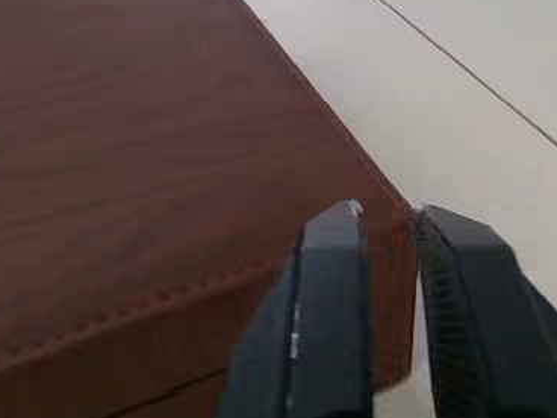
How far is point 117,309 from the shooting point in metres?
0.12

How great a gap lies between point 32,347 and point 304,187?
0.212ft

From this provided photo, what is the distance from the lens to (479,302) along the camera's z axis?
6.8cm

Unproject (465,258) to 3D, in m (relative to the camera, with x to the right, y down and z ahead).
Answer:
(0.024, 0.006, 0.074)

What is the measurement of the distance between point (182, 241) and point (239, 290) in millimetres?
18

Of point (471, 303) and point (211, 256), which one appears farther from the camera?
point (211, 256)

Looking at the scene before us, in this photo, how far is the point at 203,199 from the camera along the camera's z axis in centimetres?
14.2

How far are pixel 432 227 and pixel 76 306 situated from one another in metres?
0.07

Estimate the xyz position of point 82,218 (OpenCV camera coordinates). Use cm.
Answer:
(-4.4, 0.2, 14.1)

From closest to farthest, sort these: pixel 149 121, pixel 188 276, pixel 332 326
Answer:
pixel 332 326
pixel 188 276
pixel 149 121

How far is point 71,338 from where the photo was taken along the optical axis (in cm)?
11.8

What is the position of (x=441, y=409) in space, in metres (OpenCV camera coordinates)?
(0.022, 0.026, 0.078)

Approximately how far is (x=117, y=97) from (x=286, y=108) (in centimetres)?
5.0

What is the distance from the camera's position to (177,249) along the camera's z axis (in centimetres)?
13.1

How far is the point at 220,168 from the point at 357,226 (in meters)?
0.07

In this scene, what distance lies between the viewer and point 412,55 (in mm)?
321

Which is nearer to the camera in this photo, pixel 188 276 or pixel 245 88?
pixel 188 276

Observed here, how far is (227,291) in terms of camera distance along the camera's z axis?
123 millimetres

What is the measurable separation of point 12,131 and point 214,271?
8.1cm

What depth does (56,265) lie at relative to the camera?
0.431ft

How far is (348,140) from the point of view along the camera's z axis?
0.15 m

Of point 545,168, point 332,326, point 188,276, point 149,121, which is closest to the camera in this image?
point 332,326

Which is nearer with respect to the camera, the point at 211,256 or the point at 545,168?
the point at 211,256
